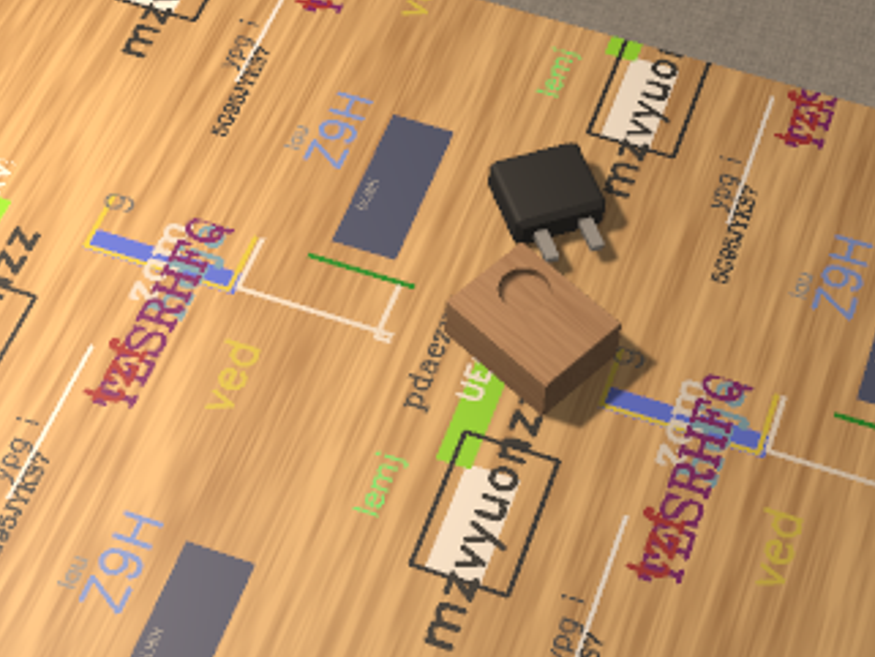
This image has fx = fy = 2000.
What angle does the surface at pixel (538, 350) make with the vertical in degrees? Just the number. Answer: 90
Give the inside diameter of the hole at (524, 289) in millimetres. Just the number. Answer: 24
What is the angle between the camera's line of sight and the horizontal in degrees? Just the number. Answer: 56
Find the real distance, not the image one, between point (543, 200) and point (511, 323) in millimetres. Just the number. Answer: 75
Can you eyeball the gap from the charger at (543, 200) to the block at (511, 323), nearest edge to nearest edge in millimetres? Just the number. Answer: 9
